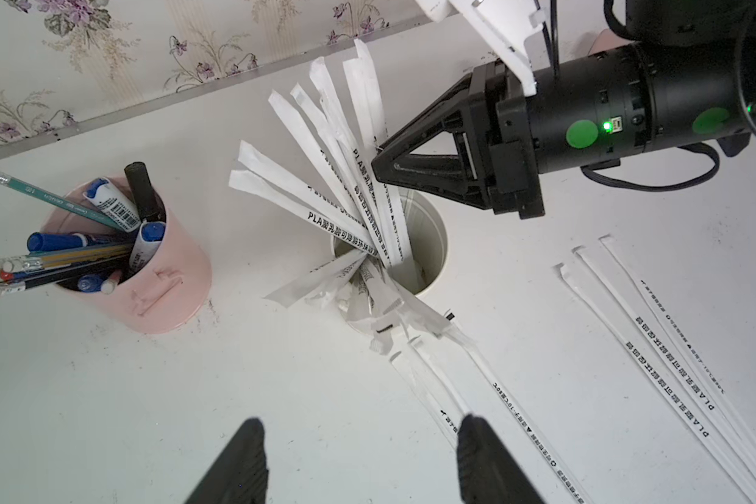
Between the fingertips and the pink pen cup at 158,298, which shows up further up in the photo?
The pink pen cup at 158,298.

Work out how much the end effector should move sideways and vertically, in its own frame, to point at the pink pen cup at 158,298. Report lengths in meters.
Left 0.172 m and down 0.123 m.

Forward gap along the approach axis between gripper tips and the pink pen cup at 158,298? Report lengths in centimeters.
Approximately 20.0 cm.

